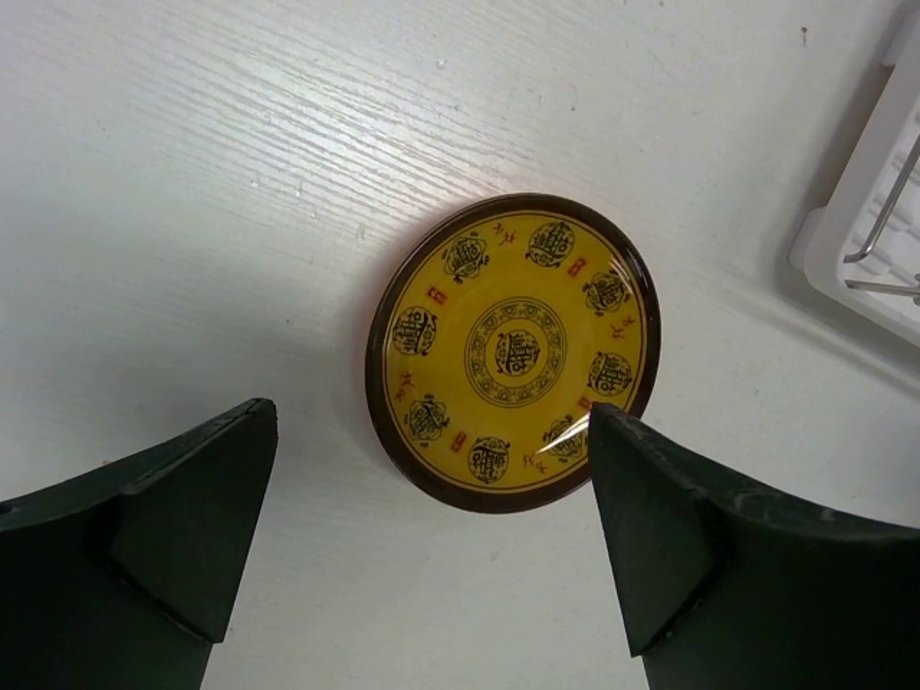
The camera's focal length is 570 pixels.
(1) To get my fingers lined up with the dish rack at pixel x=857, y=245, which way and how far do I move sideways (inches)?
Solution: right 8.5in
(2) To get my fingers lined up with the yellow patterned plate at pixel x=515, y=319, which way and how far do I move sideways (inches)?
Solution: right 1.4in
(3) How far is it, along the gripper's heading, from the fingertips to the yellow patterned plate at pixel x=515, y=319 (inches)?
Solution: 4.0in
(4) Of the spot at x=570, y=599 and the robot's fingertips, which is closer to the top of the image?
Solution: the robot's fingertips
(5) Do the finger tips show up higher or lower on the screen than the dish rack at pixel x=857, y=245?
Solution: lower
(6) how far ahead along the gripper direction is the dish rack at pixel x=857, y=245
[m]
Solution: 0.145m
